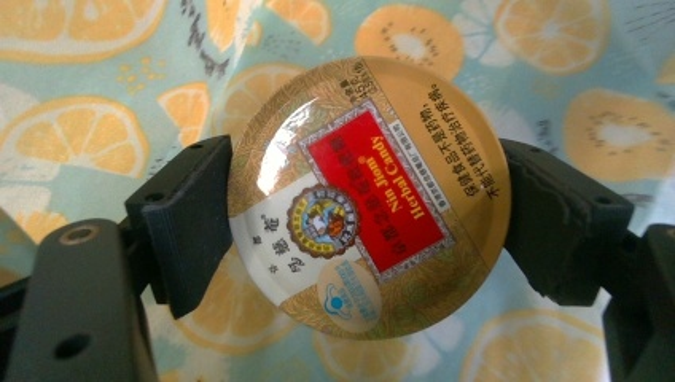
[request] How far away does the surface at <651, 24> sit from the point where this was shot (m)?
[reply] 0.150m.
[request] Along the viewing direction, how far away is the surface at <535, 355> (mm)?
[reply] 114mm.
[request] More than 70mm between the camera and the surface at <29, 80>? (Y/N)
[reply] Y.
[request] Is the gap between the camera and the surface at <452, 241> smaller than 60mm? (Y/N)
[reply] N.
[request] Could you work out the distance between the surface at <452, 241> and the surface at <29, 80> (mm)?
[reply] 179mm.
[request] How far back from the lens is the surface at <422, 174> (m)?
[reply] 0.077m.
